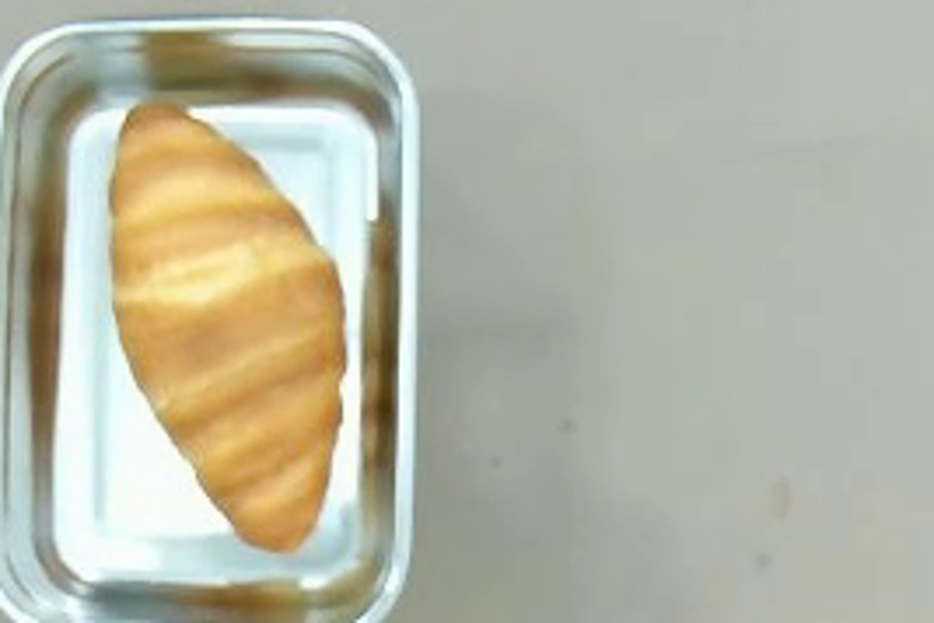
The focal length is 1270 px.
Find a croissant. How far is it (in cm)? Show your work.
Location: (225, 288)
Endpoints: (229, 141), (229, 519)
Apparent span = 519 - 141 = 378 px
Real span ≈ 11.8 cm
Distance = focal length × real span / apparent span = 1270 × 11.8 / 378 = 39.6 cm
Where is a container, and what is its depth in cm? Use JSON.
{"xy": [103, 544], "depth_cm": 41.6}
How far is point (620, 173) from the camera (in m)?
0.416
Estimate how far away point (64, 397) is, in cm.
41.1
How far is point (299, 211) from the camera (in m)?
0.395
